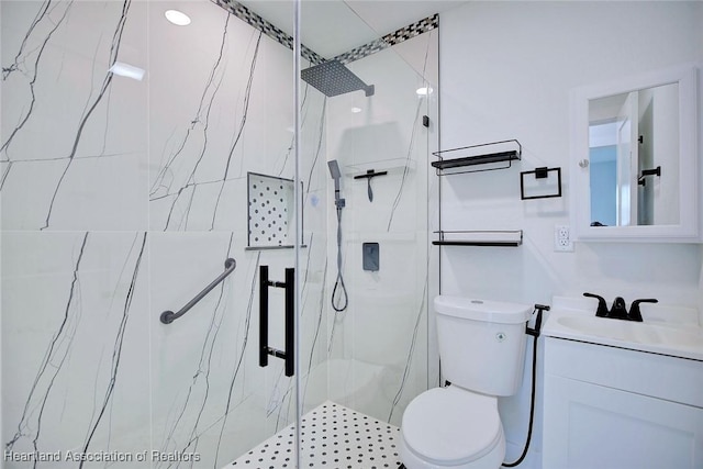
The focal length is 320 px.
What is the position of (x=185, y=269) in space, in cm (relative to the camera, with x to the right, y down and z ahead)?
(-76, 16, 145)

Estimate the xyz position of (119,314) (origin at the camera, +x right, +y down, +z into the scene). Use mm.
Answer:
(-905, 312, 1243)

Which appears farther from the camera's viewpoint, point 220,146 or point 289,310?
point 220,146

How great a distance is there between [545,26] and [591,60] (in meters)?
0.29

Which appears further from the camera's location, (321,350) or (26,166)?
(321,350)

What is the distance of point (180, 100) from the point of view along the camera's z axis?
145 centimetres

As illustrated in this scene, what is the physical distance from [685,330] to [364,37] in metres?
1.89

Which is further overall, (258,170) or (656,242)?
(258,170)

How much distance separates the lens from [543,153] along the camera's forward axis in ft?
5.09

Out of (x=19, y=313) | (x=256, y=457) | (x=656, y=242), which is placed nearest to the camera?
(x=19, y=313)

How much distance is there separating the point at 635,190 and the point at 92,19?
7.30 ft

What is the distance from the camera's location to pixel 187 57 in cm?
147

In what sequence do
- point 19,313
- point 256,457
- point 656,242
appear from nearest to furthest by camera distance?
1. point 19,313
2. point 656,242
3. point 256,457

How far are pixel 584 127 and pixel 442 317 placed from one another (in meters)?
1.07

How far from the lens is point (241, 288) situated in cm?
163

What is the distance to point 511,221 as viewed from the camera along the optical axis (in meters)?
1.63

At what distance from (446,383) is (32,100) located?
205cm

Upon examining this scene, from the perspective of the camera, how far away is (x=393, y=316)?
1.79m

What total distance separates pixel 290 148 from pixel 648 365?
160 cm

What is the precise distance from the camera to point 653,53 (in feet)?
4.38

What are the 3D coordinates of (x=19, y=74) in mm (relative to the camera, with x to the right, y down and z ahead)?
(-1066, -514, 1023)

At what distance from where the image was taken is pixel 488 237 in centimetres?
168

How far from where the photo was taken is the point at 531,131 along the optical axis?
1.59 m
